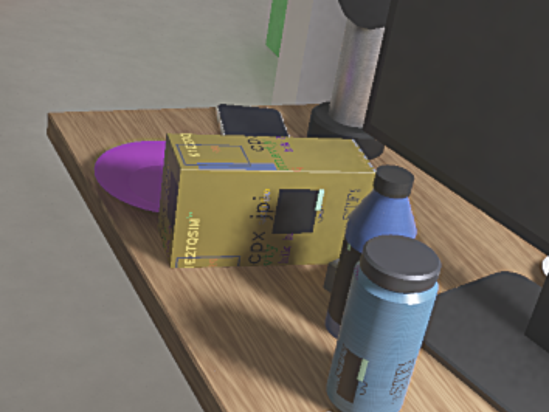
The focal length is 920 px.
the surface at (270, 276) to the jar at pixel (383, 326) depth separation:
19.7 cm
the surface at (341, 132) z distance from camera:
102.4 cm
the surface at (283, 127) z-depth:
106.8 cm
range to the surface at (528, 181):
73.7 cm
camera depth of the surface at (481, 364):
73.6 cm
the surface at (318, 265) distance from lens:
84.6 cm
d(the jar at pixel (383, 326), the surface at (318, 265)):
22.8 cm
